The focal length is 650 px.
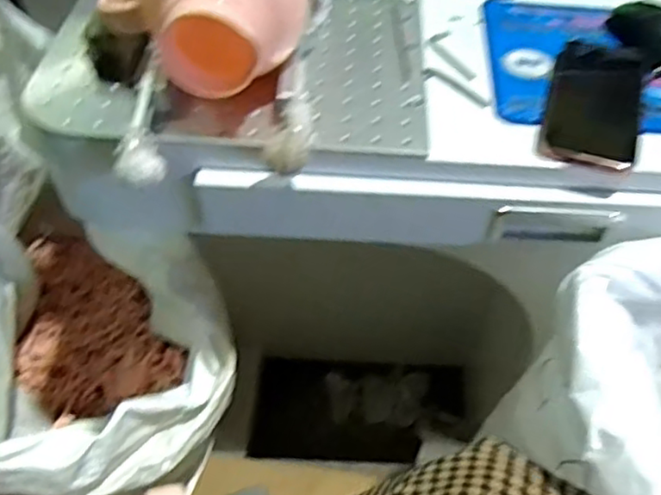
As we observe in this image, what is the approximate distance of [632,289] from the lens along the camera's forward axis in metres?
0.511

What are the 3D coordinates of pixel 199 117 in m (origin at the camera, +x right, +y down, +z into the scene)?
(-0.108, -0.107, 0.543)

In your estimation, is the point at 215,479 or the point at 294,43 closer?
the point at 294,43

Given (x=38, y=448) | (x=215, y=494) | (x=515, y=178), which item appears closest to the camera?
(x=515, y=178)

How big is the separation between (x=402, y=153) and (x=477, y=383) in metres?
0.635

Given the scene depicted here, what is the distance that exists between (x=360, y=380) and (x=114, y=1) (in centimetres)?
77.7

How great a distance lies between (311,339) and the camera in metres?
1.071

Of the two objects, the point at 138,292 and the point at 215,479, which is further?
the point at 138,292

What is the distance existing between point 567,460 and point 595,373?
10.7cm

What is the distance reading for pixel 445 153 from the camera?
525 millimetres

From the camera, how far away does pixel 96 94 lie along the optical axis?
0.551m

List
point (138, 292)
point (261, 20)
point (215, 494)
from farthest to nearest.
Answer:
point (138, 292) → point (215, 494) → point (261, 20)

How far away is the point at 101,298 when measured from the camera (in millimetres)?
1086

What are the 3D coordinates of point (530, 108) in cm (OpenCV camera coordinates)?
(17.6, -12.3, 56.8)

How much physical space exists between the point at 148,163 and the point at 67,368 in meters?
0.666

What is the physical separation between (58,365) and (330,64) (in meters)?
0.722

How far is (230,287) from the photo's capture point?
1.012 meters

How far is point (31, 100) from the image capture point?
1.793 ft

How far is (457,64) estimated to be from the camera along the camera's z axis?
1.971ft

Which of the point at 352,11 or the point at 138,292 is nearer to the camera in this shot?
the point at 352,11

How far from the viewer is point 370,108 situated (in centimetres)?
55.5

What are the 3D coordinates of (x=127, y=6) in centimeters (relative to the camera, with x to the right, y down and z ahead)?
(-15.9, -18.8, 52.0)

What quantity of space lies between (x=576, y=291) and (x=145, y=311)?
75.4 centimetres
